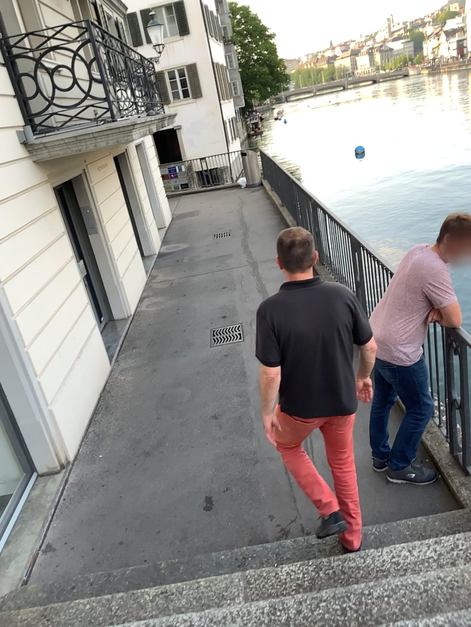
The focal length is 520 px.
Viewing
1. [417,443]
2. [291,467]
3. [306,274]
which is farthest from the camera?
[417,443]

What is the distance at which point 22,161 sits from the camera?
465cm

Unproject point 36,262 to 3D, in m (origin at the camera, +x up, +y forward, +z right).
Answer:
(0.44, 4.62, -1.76)

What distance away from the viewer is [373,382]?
3.45 metres

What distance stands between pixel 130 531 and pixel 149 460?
0.77m

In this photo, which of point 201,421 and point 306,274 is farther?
point 201,421

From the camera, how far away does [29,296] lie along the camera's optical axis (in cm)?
436

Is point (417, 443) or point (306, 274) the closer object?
point (306, 274)

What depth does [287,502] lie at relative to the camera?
359 centimetres

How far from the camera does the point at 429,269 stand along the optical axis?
2957mm

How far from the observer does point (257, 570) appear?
275 cm

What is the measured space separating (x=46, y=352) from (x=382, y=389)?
2.80 metres

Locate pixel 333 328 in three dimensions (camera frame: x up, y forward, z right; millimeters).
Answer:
(-76, 2404, 447)

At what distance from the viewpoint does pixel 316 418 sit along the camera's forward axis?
258 cm

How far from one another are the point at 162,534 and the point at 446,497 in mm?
1882

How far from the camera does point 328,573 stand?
101 inches

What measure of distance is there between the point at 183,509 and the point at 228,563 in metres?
0.75

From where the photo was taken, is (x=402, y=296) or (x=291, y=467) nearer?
(x=291, y=467)

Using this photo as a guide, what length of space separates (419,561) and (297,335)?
1291 millimetres

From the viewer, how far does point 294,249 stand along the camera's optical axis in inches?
92.0

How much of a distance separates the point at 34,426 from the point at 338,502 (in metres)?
2.60

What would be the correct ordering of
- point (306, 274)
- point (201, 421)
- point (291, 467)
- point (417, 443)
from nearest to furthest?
1. point (306, 274)
2. point (291, 467)
3. point (417, 443)
4. point (201, 421)

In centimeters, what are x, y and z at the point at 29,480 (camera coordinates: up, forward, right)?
(-141, 438, -173)
